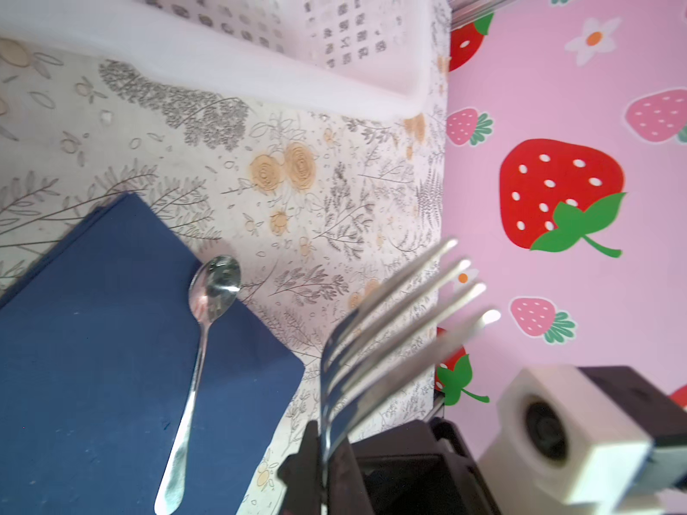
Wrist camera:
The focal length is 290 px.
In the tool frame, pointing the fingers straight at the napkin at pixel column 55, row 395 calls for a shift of 13.4 cm to the left and 3.0 cm down.
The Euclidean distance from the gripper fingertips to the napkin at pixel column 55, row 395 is 14.4 cm.
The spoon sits 13.0 cm from the gripper's fingertips.
